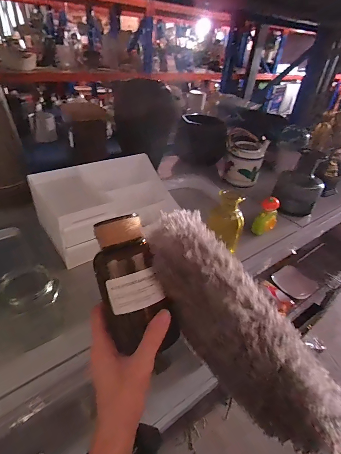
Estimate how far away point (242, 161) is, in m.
0.82
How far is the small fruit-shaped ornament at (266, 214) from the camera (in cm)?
66.4
